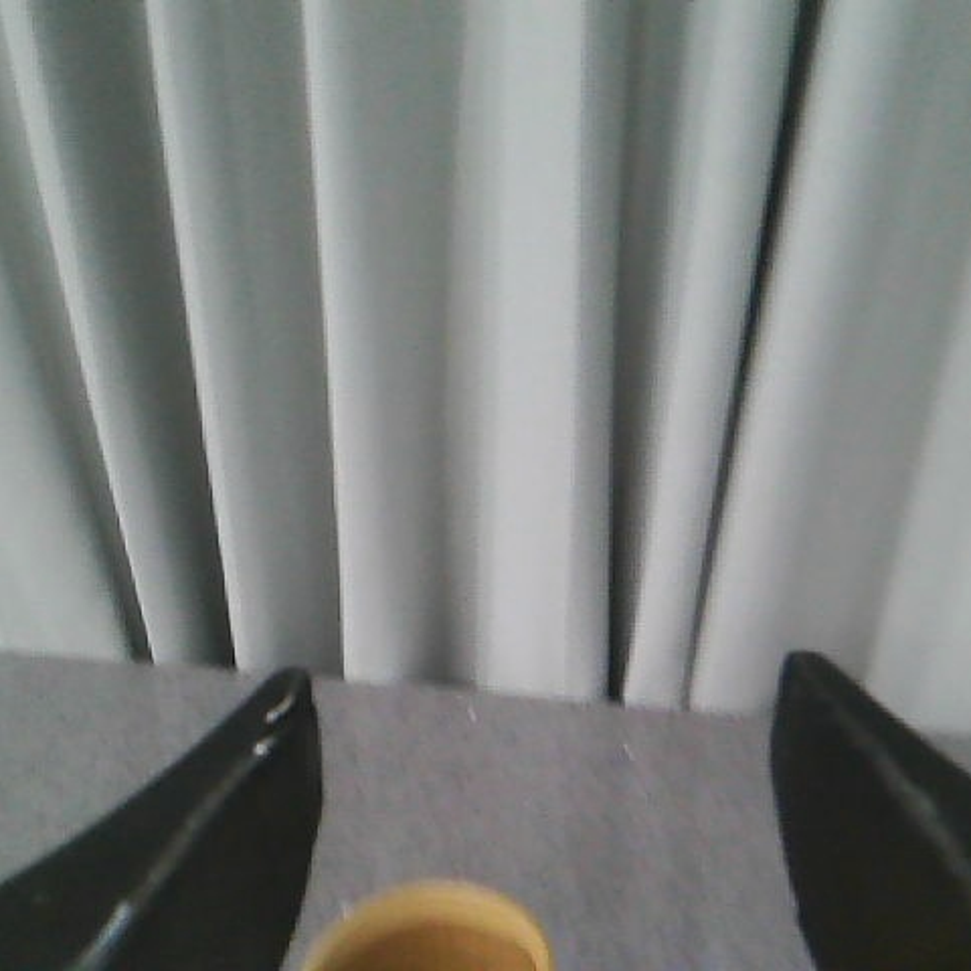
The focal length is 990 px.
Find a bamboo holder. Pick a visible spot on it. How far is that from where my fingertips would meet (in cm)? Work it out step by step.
Where the fingertips would meet: pixel (566, 735), depth ≈ 11.7 cm
Bamboo holder: pixel (427, 925), depth ≈ 35.9 cm
Ahead = object depth - fingertip depth = 35.9 - 11.7 = 24.2 cm
Right of the fingertips ≈ -4.4 cm
Down from the fingertips ≈ 13.4 cm
Total distance = sqrt(ahead^2 + right^2 + down^2) = sqrt(24.2^2 + (-4.4)^2 + 13.4^2) = 28.0 cm
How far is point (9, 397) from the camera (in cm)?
64.8
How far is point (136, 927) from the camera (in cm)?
6.6
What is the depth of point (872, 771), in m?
0.09
